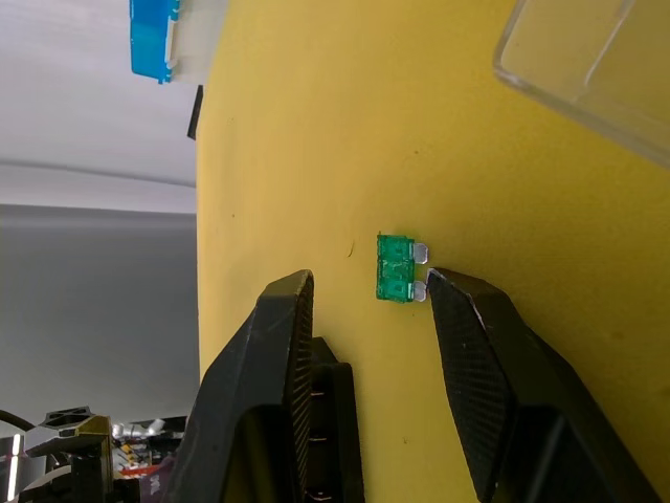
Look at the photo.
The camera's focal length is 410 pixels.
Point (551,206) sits 7.4 centimeters from the camera.
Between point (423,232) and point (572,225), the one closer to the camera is point (572,225).
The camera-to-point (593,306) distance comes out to 6.7 centimeters.
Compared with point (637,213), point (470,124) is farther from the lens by 3.0 centimeters.
